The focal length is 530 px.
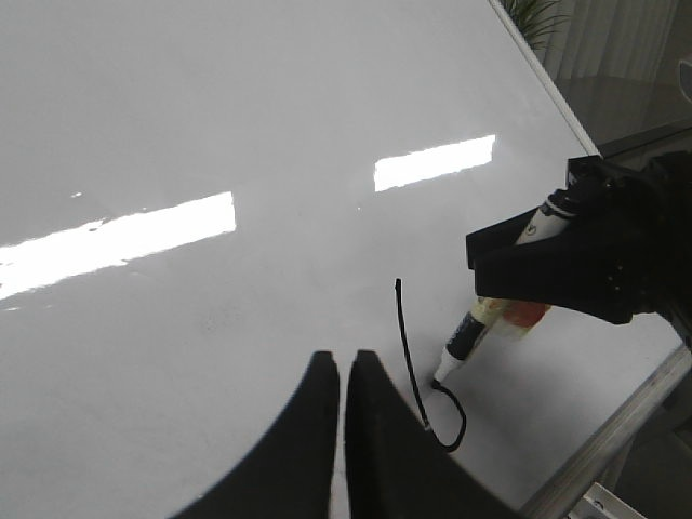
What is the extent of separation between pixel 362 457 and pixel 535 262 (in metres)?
0.200

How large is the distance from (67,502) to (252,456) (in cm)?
18.0

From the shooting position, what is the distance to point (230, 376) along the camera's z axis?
0.851ft

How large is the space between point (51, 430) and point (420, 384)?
0.623ft

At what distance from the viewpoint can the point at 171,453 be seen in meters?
0.233

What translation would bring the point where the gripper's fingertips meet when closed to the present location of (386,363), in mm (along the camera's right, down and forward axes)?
(23, 40, 193)

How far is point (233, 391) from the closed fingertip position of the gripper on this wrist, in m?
0.156

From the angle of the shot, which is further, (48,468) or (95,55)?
(95,55)

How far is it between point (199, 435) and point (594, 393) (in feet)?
0.960

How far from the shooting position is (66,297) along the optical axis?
23.8 cm

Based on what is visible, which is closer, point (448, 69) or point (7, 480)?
point (7, 480)

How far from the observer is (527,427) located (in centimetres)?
34.6

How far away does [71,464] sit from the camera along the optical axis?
0.702 ft

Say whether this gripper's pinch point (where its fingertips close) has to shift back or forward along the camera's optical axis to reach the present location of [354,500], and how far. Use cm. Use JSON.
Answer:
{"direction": "back", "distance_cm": 2.3}

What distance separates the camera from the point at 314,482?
67mm

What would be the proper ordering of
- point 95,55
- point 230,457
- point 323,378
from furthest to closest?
point 95,55, point 230,457, point 323,378

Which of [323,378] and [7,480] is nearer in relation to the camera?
[323,378]

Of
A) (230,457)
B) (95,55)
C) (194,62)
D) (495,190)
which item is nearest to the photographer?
(230,457)

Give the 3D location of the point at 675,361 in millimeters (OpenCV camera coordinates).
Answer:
(281, 106, 461)

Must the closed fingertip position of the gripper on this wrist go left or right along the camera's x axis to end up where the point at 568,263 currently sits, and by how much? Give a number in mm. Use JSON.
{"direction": "right", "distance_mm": 106}

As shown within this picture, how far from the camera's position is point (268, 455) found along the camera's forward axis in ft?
0.240

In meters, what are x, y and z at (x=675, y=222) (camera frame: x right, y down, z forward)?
(0.150, -0.007, 0.246)

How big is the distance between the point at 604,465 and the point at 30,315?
35.1 cm

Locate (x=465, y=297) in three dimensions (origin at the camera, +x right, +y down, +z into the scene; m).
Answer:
(0.081, 0.041, 0.364)

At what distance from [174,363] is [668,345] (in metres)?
0.430

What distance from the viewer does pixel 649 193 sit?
0.853 ft

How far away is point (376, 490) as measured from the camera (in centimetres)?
6.6
